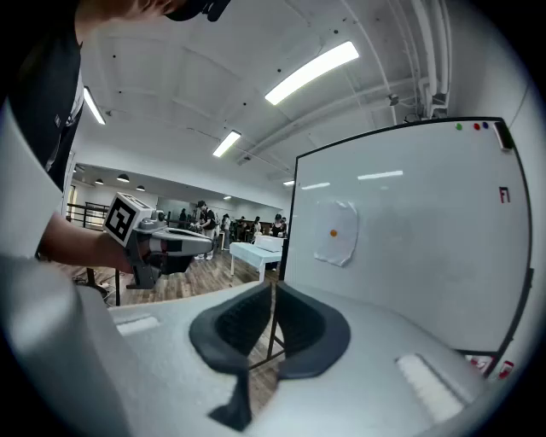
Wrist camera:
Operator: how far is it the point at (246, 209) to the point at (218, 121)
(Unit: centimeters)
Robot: 347.1 centimeters
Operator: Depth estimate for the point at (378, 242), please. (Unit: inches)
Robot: 16.8 inches
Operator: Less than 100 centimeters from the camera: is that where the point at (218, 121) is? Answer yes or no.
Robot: No
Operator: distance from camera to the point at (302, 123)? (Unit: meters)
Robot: 2.471 meters
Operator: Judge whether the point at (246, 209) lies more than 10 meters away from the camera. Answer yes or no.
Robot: No
